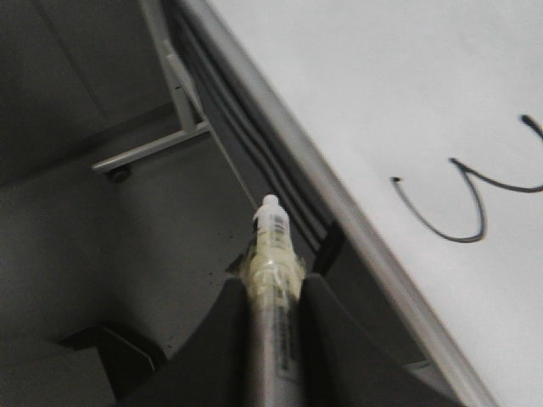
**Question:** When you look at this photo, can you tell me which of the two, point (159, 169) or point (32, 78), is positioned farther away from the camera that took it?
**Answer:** Point (159, 169).

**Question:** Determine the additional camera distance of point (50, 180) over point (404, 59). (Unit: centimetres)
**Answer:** Approx. 96 centimetres.

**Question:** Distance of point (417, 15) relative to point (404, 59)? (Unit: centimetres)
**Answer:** Approx. 2 centimetres.

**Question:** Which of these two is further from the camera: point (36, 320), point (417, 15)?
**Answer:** Point (36, 320).

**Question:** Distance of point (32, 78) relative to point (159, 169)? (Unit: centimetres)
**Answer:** Approx. 42 centimetres.

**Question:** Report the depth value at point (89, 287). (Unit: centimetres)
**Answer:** Approx. 108 centimetres.

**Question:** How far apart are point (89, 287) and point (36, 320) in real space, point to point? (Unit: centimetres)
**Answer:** Approx. 14 centimetres.

